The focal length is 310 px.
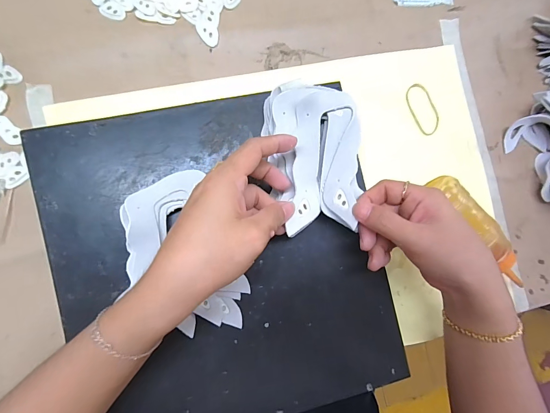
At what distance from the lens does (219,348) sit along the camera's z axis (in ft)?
0.927

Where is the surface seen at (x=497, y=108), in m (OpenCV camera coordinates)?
(0.260, -0.115, 0.353)

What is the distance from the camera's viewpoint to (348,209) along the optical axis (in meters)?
0.265

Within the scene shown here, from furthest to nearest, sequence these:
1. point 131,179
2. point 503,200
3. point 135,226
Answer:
point 503,200, point 131,179, point 135,226

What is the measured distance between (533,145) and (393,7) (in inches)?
9.07

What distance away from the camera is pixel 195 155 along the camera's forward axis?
0.957 feet

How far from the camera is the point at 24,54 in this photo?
0.979 ft

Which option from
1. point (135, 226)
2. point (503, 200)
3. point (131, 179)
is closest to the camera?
point (135, 226)

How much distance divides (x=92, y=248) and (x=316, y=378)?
0.782 ft

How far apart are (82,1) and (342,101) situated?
0.274 metres

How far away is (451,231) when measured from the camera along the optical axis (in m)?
0.227

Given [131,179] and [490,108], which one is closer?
[131,179]

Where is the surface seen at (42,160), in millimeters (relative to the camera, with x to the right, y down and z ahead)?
(-205, -41, 275)

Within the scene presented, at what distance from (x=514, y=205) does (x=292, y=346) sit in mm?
296

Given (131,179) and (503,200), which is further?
(503,200)

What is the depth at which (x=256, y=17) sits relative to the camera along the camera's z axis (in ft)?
1.072

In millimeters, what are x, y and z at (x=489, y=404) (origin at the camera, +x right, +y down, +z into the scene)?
(187, 173, 263)

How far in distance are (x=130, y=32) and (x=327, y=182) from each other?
0.813 feet

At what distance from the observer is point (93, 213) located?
27.9 centimetres

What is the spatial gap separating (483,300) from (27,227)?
0.397m

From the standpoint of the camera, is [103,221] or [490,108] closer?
[103,221]

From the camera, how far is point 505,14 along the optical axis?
14.23 inches

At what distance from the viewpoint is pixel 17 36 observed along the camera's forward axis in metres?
0.298
